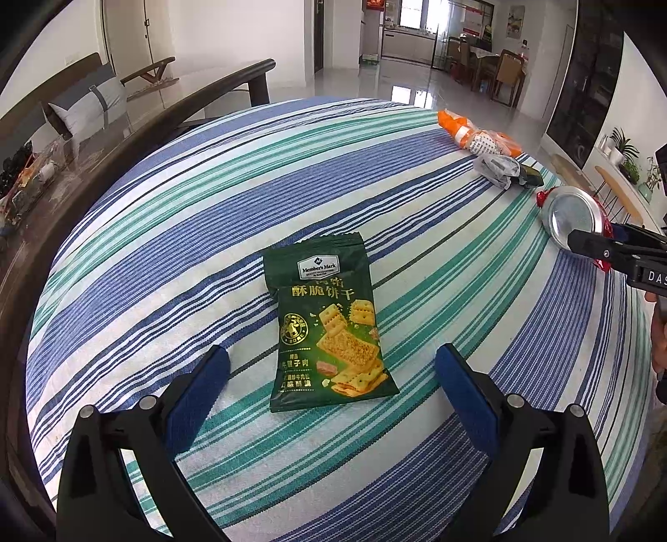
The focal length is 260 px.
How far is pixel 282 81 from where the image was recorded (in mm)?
1811

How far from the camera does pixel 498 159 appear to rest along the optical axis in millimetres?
178

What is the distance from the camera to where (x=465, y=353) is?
114 millimetres

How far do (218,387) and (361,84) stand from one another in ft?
9.294

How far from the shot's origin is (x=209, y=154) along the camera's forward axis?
0.730 feet

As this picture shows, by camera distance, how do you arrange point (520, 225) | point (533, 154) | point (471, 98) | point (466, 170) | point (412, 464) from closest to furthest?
1. point (412, 464)
2. point (520, 225)
3. point (466, 170)
4. point (533, 154)
5. point (471, 98)

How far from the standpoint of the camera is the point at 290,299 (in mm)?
113

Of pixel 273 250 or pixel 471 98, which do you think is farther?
pixel 471 98

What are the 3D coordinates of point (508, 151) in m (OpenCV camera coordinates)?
(0.203, -0.147, 0.216)

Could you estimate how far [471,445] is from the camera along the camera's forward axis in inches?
3.42

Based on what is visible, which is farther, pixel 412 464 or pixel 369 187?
pixel 369 187

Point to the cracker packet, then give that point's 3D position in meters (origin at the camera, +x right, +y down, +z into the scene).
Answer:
(329,321), at (-0.002, 0.018, 0.108)

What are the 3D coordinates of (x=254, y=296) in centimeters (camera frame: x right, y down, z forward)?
(-4.1, 0.9, 13.1)

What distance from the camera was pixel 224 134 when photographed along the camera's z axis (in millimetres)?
255

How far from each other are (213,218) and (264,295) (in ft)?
0.262

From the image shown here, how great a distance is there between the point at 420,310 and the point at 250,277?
93 millimetres

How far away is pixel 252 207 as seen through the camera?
172 millimetres

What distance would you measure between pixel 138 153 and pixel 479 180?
16.67 inches
